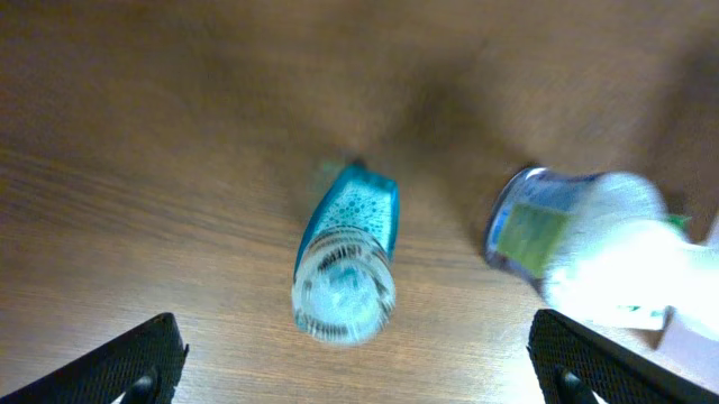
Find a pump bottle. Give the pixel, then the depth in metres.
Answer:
[584, 240], 0.177 metres

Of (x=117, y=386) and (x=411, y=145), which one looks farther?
(x=411, y=145)

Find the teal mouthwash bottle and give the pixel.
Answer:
(346, 264)

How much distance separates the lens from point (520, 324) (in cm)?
29.6

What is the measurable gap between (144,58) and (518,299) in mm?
342

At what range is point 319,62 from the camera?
26.9 cm

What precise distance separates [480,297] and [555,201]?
11.5 centimetres

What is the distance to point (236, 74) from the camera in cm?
26.9

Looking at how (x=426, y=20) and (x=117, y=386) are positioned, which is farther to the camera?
(x=426, y=20)

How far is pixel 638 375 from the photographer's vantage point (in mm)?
62

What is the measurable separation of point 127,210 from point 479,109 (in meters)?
0.279

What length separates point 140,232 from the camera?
0.917ft

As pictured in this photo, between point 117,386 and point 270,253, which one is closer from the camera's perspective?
point 117,386

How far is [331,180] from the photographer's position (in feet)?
0.915

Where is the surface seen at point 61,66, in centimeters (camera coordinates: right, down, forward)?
(-22.1, -10.0, 26.5)

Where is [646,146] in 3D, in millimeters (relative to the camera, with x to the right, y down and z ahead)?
(223, -44, 283)

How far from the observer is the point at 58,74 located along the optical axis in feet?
0.870

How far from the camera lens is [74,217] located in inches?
10.90

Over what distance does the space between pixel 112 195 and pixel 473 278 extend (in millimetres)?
287
